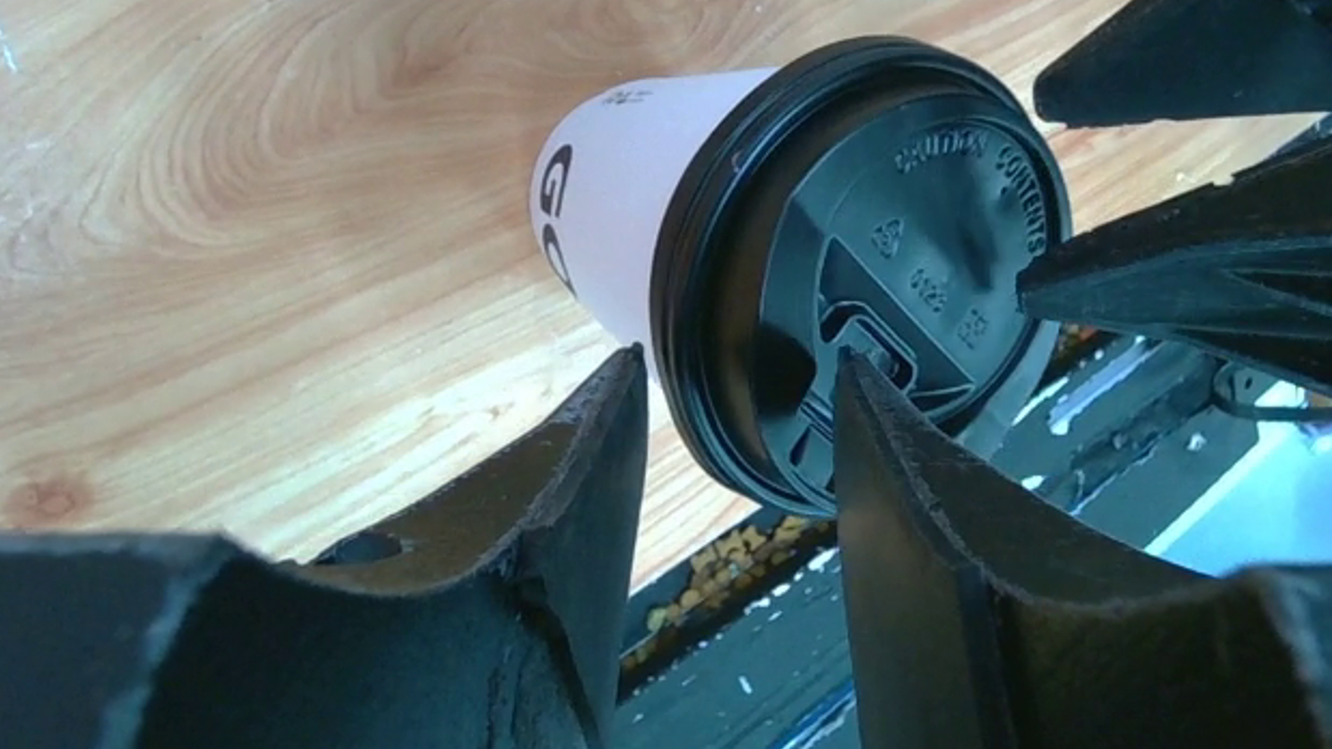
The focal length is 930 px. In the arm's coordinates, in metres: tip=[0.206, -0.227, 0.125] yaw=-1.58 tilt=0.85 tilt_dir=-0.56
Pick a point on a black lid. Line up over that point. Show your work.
Black lid: pixel (868, 207)
Where the gripper would land: (739, 369)
Offset right in the picture ≈ 0.022 m
Offset up in the picture ≈ 0.025 m
Picture right, in the arm's axes = (cos(yaw), sin(yaw)) = (cos(-1.58), sin(-1.58)) = (-0.009, -1.000)
Picture up, in the arm's axes = (-sin(yaw), cos(yaw)) = (1.000, -0.009)
Move = offset right × picture right + offset up × picture up = 0.022 × (-0.009, -1.000) + 0.025 × (1.000, -0.009) = (0.025, -0.022) m
New position = tip + move = (0.206, -0.227) + (0.025, -0.022) = (0.231, -0.249) m
Length of the move = √(0.025² + (-0.022)²) = 0.033 m
Already lined up (within 0.02 m)? 0.033 ≥ 0.02, so no
